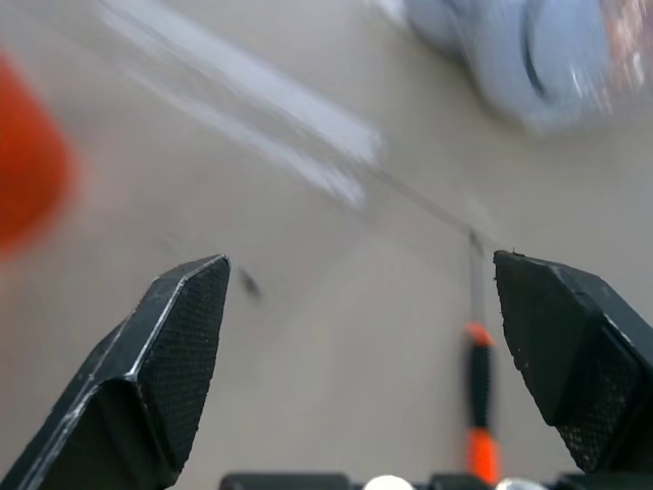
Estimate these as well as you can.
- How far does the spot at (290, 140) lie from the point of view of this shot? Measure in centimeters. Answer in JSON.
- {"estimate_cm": 22.6}
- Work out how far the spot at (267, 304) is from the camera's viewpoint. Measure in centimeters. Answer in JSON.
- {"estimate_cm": 18.8}
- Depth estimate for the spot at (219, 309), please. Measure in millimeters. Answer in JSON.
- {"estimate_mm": 97}
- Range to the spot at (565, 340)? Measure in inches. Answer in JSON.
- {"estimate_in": 2.8}
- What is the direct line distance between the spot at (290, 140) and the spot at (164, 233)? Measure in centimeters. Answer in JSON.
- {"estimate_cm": 8.5}
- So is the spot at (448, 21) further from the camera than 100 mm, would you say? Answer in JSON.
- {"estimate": true}
